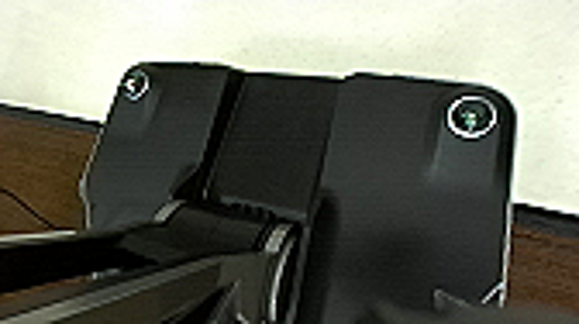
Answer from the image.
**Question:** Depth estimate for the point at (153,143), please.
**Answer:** 527 mm

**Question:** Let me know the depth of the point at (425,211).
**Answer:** 389 mm

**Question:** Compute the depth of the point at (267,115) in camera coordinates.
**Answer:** 526 mm

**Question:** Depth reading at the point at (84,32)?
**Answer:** 1033 mm

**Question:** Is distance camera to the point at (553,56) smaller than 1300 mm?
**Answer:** yes

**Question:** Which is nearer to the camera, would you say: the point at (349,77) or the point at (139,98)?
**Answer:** the point at (349,77)

